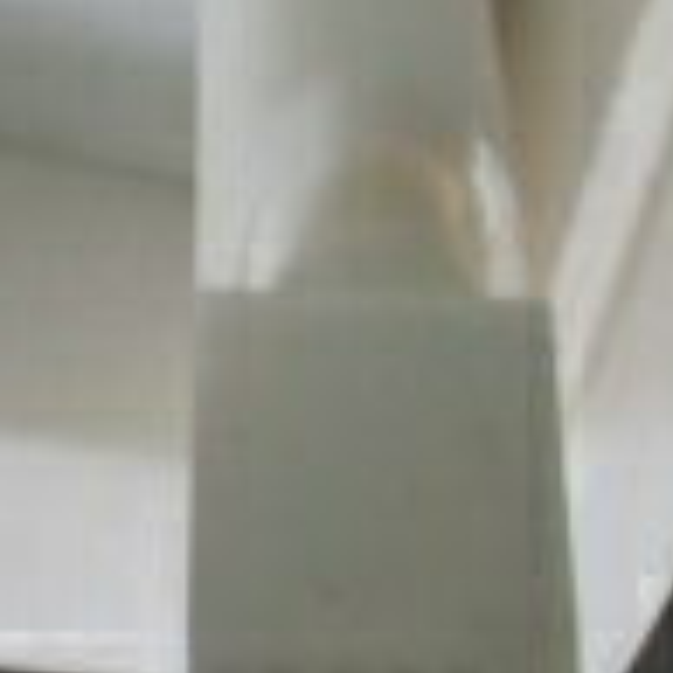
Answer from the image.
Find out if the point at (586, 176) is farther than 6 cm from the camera Yes
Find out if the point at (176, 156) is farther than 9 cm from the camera Yes
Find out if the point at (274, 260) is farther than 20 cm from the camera No
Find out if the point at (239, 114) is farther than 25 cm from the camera No
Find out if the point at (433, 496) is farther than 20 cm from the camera No
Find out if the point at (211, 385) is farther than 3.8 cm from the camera Yes
